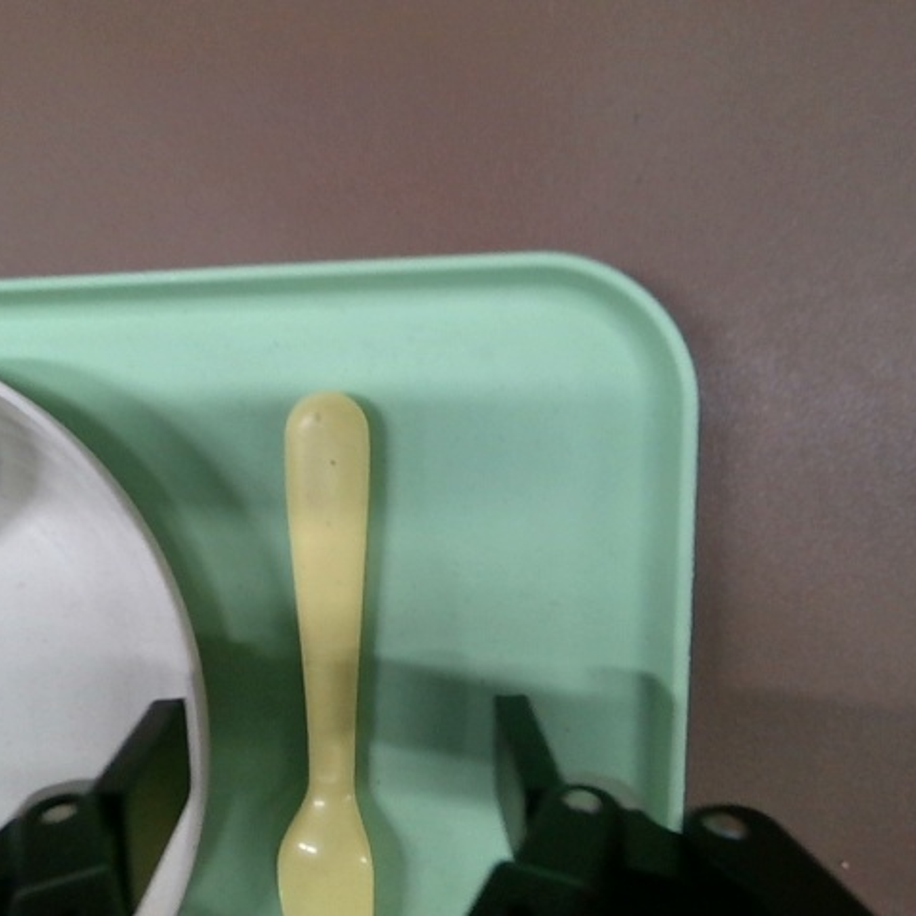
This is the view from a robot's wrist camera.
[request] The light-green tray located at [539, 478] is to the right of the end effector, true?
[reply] Yep
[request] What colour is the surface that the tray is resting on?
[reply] Brown
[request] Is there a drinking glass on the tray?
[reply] No, there is no drinking glass in view on the tray.
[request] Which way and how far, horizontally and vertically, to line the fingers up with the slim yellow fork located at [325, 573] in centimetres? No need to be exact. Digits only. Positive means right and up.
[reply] -1, +3
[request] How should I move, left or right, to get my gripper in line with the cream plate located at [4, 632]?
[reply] left
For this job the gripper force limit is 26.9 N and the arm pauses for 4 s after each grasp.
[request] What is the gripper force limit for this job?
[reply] 26.9 N
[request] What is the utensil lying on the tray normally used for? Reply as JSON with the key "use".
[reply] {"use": "eating food"}
